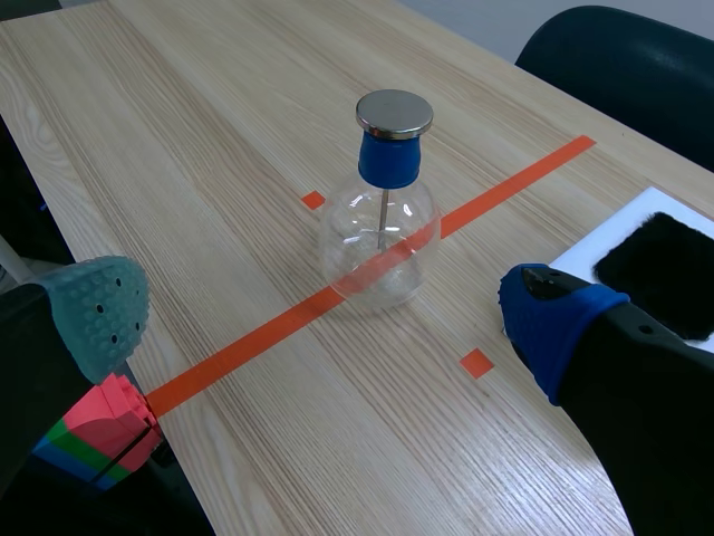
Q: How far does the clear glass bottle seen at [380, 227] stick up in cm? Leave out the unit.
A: 15.7
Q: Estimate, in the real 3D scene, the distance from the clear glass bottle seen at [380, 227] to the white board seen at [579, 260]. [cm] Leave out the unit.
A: 13.9
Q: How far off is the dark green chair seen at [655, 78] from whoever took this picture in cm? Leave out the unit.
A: 55.6
